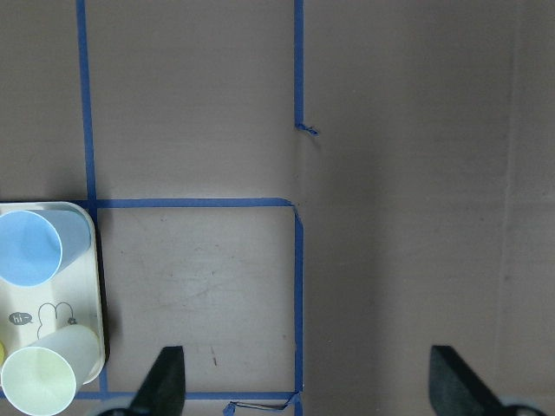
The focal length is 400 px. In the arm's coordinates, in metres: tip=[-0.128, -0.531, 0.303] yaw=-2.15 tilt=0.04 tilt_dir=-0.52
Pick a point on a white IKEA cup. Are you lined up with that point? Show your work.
White IKEA cup: pixel (45, 373)
Where the gripper would land: (293, 239)
Error right in the picture ≈ -0.295 m
Error up in the picture ≈ -0.149 m
Picture right, in the arm's axes = (cos(yaw), sin(yaw)) = (cos(-2.15), sin(-2.15)) = (-0.547, -0.837)
Picture up, in the arm's axes = (-sin(yaw), cos(yaw)) = (0.837, -0.547)
Move = error right × picture right + error up × picture up = -0.295 × (-0.547, -0.837) + (-0.149) × (0.837, -0.547) = (0.037, 0.328) m
Target = tip + move = (-0.128, -0.531) + (0.037, 0.328) = (-0.091, -0.203) m
Length of the move = √(0.037² + 0.328²) = 0.330 m
Lined up (within 0.02 m)? 0.330 ≥ 0.02, so no
